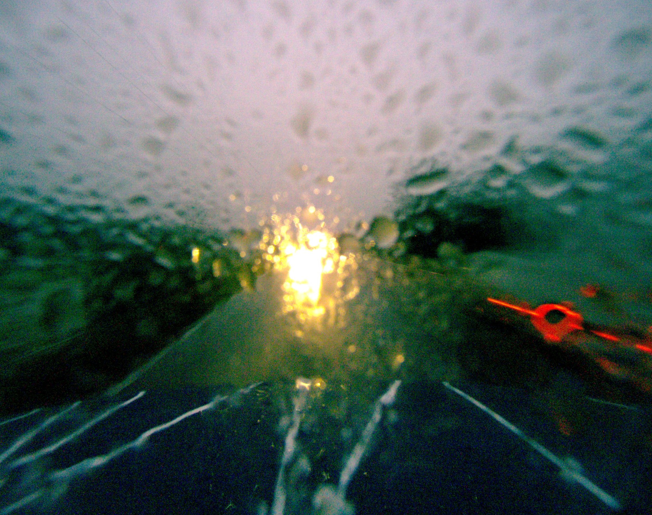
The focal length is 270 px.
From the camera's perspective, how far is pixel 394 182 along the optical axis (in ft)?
125

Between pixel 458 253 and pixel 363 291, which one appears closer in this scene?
pixel 363 291

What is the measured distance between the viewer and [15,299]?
23354 mm

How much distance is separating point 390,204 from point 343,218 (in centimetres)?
3729

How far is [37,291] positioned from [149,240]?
29504 millimetres

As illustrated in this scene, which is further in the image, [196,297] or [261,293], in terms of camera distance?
[261,293]

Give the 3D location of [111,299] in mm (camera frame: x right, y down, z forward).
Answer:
(-6931, 1343, 8473)

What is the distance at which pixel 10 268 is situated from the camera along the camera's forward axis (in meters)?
48.7

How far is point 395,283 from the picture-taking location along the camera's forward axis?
34.7 feet

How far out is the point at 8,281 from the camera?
3350 cm

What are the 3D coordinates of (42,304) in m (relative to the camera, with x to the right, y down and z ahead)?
(-24.31, 4.00, 22.02)

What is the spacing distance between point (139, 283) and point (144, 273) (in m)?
0.42

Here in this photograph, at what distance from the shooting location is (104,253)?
866cm

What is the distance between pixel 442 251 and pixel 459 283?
12.4 m

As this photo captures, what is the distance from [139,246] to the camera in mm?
10364

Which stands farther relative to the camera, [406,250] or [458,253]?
[406,250]

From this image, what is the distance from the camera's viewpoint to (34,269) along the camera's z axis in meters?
48.9

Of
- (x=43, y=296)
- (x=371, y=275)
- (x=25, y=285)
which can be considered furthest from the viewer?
(x=25, y=285)

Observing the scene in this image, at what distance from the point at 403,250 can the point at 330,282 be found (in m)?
22.2

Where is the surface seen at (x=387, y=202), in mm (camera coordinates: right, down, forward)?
(8485, -7617, 37819)

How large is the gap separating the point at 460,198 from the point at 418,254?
7025mm

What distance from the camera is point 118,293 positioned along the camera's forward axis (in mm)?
8930

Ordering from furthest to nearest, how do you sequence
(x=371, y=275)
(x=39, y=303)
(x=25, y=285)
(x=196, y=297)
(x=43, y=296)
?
(x=25, y=285) → (x=43, y=296) → (x=39, y=303) → (x=371, y=275) → (x=196, y=297)
